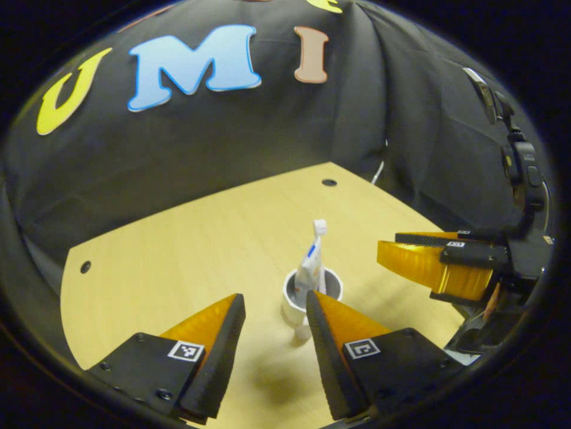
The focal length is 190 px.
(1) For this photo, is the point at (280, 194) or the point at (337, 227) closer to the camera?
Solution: The point at (337, 227) sits closer.
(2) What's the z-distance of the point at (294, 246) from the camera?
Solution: Depth: 422 mm.
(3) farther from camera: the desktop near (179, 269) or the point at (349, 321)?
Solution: It's the desktop near (179, 269).
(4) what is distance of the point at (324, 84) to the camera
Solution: 545 mm, roughly.
